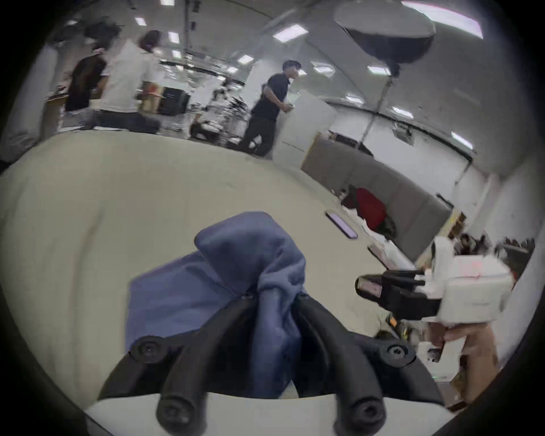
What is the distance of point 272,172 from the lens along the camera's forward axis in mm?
895

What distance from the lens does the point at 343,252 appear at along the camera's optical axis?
452 millimetres

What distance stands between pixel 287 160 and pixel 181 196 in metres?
3.245

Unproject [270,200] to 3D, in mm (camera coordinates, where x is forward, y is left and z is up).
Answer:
(541, 9, 61)

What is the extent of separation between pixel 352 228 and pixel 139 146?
99.2 cm

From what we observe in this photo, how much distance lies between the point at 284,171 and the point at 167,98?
23.463 ft

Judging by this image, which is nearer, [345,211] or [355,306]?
[355,306]

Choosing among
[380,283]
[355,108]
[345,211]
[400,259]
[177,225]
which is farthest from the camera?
[355,108]

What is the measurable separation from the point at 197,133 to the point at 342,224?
11.397 ft

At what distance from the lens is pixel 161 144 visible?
1.961 feet

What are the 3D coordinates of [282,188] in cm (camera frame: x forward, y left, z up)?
(70.4, -4.2, 13.1)

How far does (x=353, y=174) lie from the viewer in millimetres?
905

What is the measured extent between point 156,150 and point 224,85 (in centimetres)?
338.7

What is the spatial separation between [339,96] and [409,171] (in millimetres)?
5272

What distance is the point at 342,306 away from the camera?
26.5cm

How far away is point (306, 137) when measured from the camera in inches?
121.72

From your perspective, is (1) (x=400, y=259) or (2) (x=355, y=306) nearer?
(2) (x=355, y=306)

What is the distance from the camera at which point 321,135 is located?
115.4 cm

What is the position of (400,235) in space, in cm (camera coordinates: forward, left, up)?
(66.0, -65.7, -8.8)

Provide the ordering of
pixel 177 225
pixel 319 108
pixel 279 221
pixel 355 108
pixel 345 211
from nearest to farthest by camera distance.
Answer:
pixel 177 225
pixel 279 221
pixel 345 211
pixel 319 108
pixel 355 108

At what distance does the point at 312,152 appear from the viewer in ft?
3.914

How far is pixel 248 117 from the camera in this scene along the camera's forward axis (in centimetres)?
258.1

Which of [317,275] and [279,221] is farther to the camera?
[279,221]
